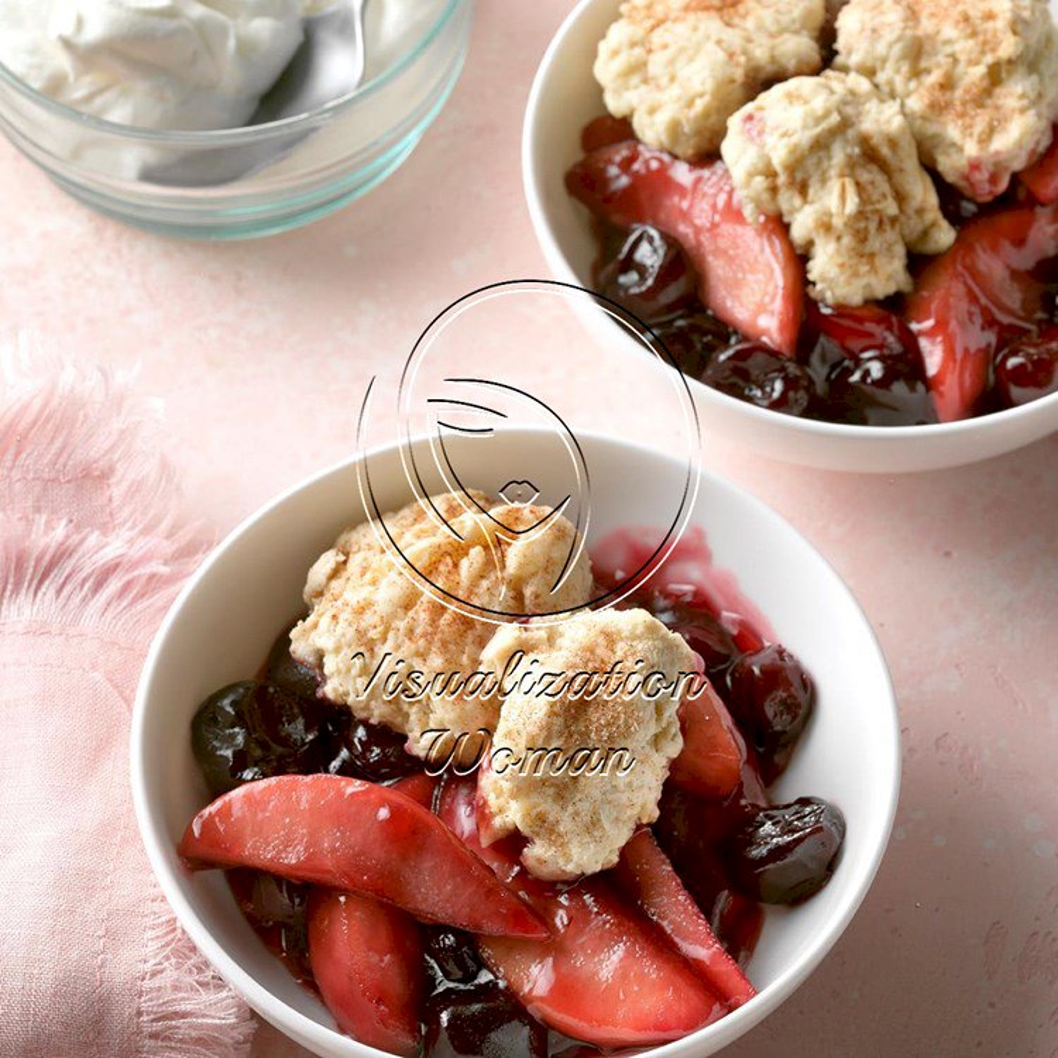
check: width of the biscuit topping seen at (429, 627) < 100 millimeters?
(1) No
(2) Yes
(2) Yes

How long do you think the dark cherry seen at (770, 704) is?
(1) 49 millimeters
(2) 106 millimeters
(3) 227 millimeters
(4) 23 millimeters
(4) 23 millimeters

What is the distance between the dark cherry seen at (770, 704) and the biscuit topping seen at (429, 627), measured point to point?
(1) 91 millimeters
(2) 133 millimeters
(3) 194 millimeters
(4) 62 millimeters
(4) 62 millimeters

